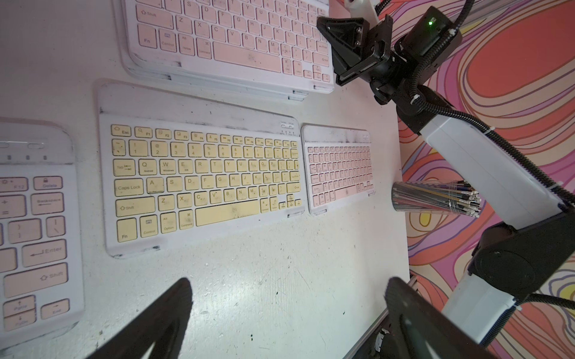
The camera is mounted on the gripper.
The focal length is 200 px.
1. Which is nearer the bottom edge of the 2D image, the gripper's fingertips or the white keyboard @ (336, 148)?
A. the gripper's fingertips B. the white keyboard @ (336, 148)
A
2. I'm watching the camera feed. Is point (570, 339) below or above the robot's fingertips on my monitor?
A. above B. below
B
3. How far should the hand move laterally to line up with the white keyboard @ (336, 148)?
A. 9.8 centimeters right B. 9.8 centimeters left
A
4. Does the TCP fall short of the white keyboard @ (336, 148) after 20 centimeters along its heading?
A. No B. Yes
B
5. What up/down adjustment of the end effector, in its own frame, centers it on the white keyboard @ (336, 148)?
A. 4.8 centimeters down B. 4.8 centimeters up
A
